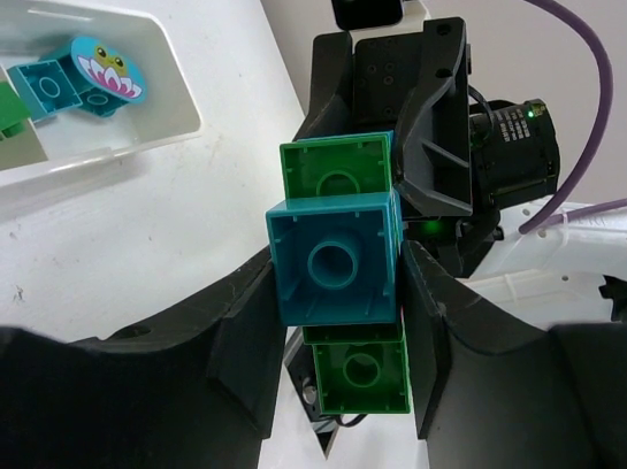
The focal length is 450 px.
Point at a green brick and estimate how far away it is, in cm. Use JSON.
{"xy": [339, 168], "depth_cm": 13.1}
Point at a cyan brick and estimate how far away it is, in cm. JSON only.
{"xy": [336, 262], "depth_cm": 12.4}
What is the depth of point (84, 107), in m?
0.324
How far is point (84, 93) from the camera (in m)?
0.312
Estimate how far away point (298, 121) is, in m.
0.725
